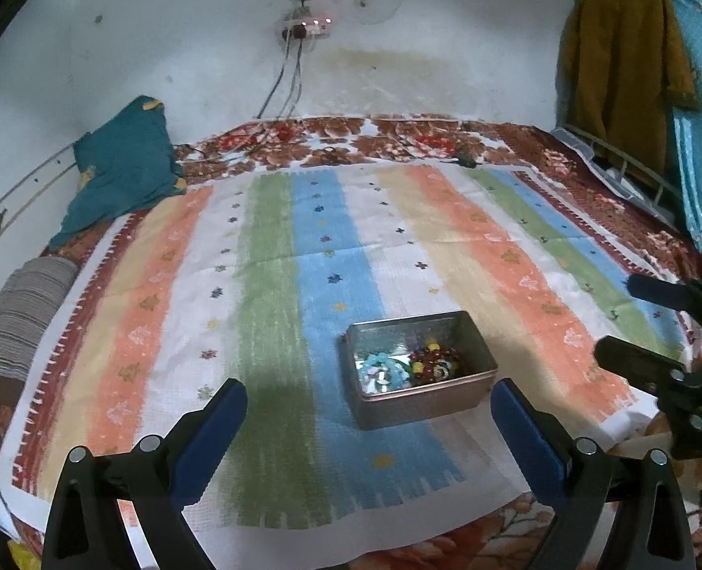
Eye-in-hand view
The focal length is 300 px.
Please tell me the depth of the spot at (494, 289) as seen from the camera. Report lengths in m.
0.447 m.

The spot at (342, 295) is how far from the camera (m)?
0.440 m.

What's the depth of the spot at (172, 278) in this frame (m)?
0.466 m.

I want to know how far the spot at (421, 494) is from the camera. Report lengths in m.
0.219 m.

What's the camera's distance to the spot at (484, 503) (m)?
0.193 m.

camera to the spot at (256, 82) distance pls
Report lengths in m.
0.862 m.

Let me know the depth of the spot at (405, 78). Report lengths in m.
0.932 m.

